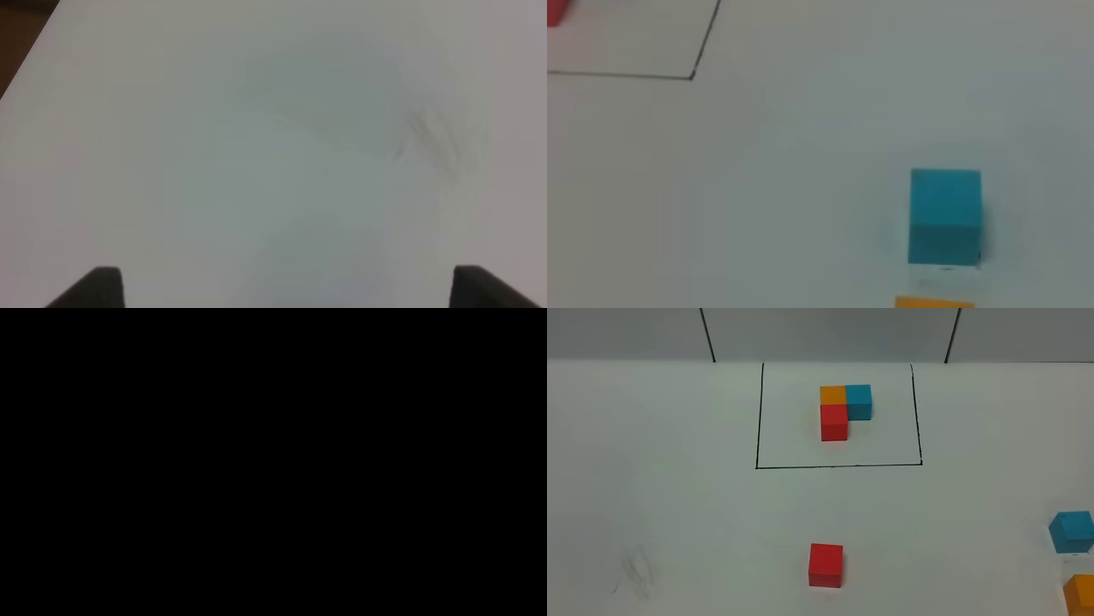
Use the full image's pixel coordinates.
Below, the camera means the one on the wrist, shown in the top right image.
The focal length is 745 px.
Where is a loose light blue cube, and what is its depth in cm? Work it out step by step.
Position in the image: (944, 215)
Edge pixels: (944, 265), (947, 170)
Apparent span = √((947 − 944)² + (265 − 170)²) = 95 px
Actual span ≈ 5.5 cm
Depth = focal length × actual span / apparent span = 745 × 5.5 / 95 = 43.1 cm
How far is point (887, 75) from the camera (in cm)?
53.1
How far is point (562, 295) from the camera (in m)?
0.410
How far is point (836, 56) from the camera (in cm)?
54.1
